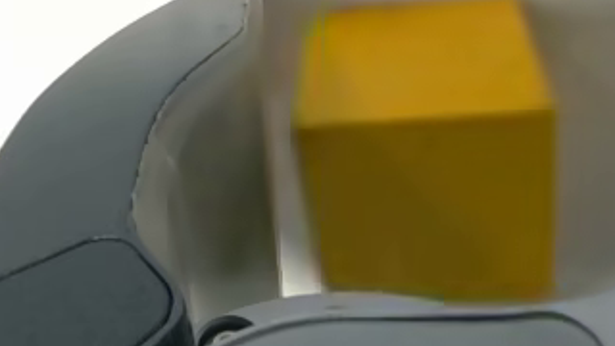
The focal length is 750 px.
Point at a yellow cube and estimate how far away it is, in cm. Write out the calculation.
Position in the image: (423, 110)
Endpoints: (298, 148), (554, 148)
Size in pixels = 554 − 298 = 256 px
Actual size ≈ 3.8 cm
Distance from the camera = focal length × actual size ÷ size in pixels = 750 × 3.8 ÷ 256 = 11.1 cm
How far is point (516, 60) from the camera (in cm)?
12.2
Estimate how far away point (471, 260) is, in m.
0.122
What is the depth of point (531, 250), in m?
0.119
